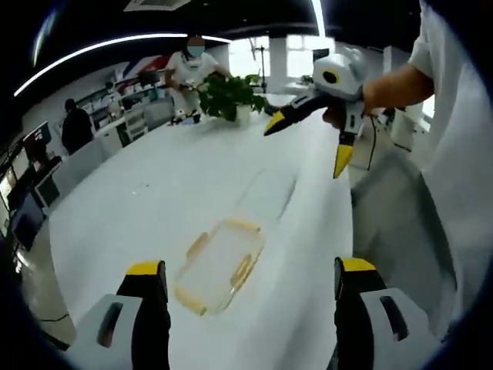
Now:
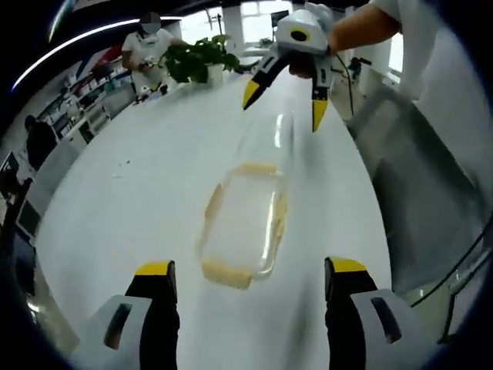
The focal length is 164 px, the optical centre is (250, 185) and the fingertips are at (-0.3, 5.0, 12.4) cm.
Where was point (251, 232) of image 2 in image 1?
[217, 277]
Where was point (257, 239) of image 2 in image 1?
[219, 284]
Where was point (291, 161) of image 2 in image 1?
[277, 223]
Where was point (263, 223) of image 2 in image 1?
[228, 274]
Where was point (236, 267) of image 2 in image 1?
[196, 299]
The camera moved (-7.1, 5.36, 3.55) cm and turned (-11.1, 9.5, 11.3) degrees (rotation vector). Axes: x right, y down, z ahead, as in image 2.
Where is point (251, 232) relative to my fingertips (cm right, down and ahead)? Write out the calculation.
In image 1: (217, 277)
Lens distortion: noticeable, but triangulation still works here
Corrected for the turn = (217, 277) rotated by (11.1, -9.5, -11.3) degrees = (207, 248)
Disparity in x = 207 − 251 = -44 px
Pixels from centre = 207 − 250 = -43 px
Depth = (focal length × move right − pixels from centre × move ahead) ÷ disparity = (164 × (-7.1) − (-43) × 3.55) ÷ (-44) = (-1164.4 − (-152.65)) ÷ (-44) = -1011.75 ÷ (-44) = 23.0 cm
Right of the camera = (x − centre x) × depth ÷ focal length = (251 − 250) × 23.0 ÷ 164 = 0.1 cm
Down from the camera = (y − centre y) × depth ÷ focal length = (232 − 185) × 23.0 ÷ 164 = 6.6 cm
Offset = (right, down, depth) − fingertips = (0.1, 6.6, 23.0) − (-0.3, 5.0, 12.4) = (0.4, 1.6, 10.6) cm
Would closing now pinch that exact spot? no
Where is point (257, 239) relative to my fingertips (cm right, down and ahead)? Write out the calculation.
In image 1: (219, 284)
Lens distortion: noticeable, but triangulation still works here
Corrected for the turn = (219, 284) rotated by (11.1, -9.5, -11.3) degrees = (210, 254)
Disparity in x = 210 − 257 = -47 px
Pixels from centre = 210 − 250 = -40 px
Depth = (focal length × move right − pixels from centre × move ahead) ÷ disparity = (164 × (-7.1) − (-40) × 3.55) ÷ (-47) = (-1164.4 − (-142)) ÷ (-47) = -1022.4 ÷ (-47) = 21.8 cm
Right of the camera ≈ 1.0 cm
Down from the camera ≈ 7.3 cm
Offset = (right, down, depth) − fingertips = (1.0, 7.3, 21.8) − (-0.3, 5.0, 12.4) = (1.3, 2.3, 9.4) cm
Would closing now pinch that exact spot? no
